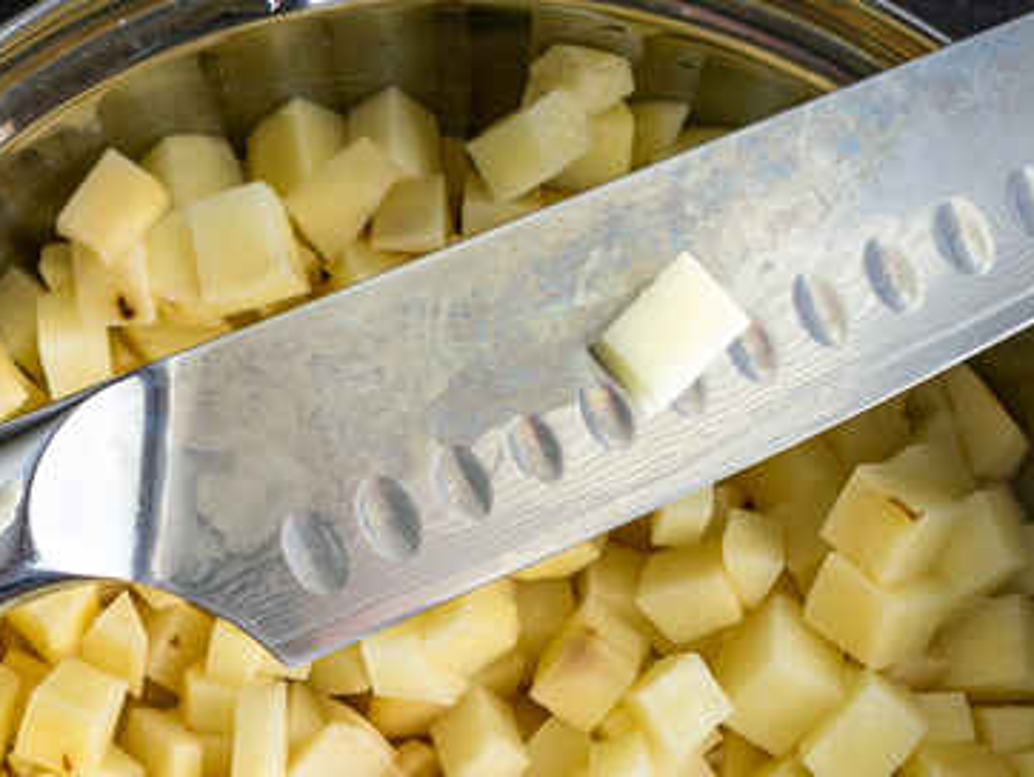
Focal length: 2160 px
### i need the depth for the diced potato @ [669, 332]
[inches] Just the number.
10.9

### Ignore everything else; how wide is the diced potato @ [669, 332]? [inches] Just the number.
0.7

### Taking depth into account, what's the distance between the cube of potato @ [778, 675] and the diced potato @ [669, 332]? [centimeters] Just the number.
6.1

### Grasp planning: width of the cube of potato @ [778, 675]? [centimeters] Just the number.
1.9

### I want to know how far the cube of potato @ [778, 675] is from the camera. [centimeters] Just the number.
31.2

